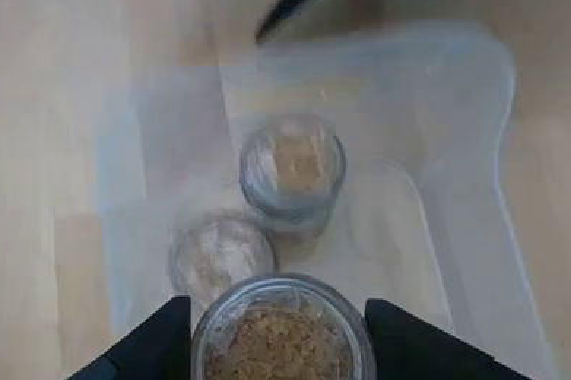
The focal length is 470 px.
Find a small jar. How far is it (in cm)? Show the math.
Location: (295, 373)
Edges: (193, 369), (374, 369)
Span in pixels = 374 - 193 = 181 px
Actual span ≈ 3.4 cm
Distance = focal length * actual span / span in pixels = 470 * 3.4 / 181 = 8.8 cm
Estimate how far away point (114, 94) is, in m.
0.253
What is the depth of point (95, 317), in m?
0.222
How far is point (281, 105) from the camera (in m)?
0.243
